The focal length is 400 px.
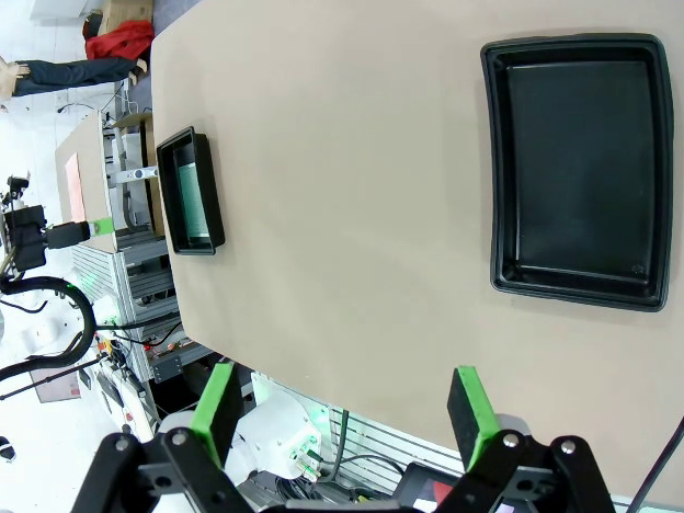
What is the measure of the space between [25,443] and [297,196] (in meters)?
3.090

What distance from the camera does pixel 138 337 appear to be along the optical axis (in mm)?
1548

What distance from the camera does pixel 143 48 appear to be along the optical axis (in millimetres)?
2174

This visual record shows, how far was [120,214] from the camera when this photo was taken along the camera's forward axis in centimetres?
201.7

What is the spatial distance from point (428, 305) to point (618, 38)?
0.939 feet

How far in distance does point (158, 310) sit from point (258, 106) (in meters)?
1.433

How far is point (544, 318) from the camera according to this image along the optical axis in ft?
0.974

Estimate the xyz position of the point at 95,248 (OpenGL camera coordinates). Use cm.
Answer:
(-114.4, 4.3, -157.5)

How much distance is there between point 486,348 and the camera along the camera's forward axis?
0.338 m

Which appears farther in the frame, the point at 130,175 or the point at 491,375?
the point at 130,175

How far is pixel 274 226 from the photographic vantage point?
1.600 feet

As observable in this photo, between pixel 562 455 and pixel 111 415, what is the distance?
109.06 inches

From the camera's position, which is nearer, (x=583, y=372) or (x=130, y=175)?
(x=583, y=372)

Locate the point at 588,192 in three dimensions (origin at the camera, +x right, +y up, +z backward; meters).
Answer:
(0.185, 0.049, -0.252)

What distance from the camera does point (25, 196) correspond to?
220.9 centimetres

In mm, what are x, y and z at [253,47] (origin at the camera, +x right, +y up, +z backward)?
(-111, 266, -441)

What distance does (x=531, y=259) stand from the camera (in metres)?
0.292

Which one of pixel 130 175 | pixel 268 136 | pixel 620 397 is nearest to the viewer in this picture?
pixel 620 397

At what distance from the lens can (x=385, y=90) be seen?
34.5 cm

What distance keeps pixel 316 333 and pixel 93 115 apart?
56.71 inches

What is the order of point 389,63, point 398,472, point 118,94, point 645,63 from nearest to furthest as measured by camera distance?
point 645,63 < point 389,63 < point 398,472 < point 118,94

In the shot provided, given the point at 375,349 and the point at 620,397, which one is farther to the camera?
the point at 375,349

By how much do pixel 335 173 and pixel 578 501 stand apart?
37.4cm
